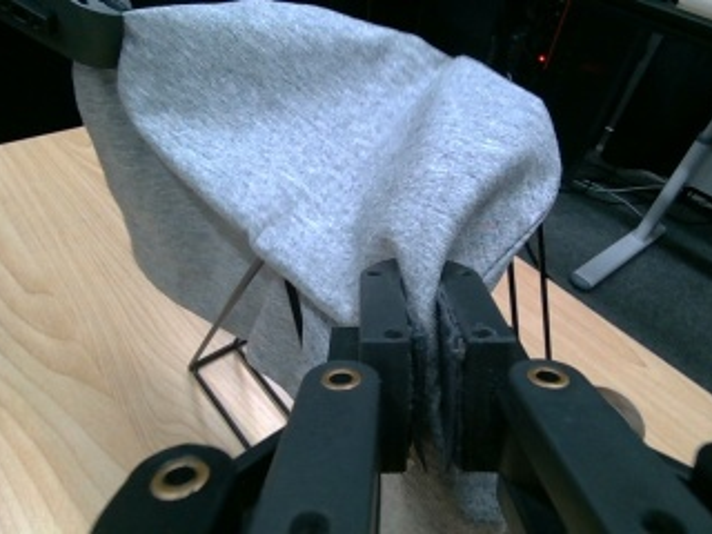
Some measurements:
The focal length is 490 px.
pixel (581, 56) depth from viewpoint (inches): 64
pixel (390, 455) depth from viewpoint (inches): 3
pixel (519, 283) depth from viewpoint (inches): 17
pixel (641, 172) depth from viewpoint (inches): 72
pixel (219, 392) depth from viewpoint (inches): 13
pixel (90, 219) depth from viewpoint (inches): 17
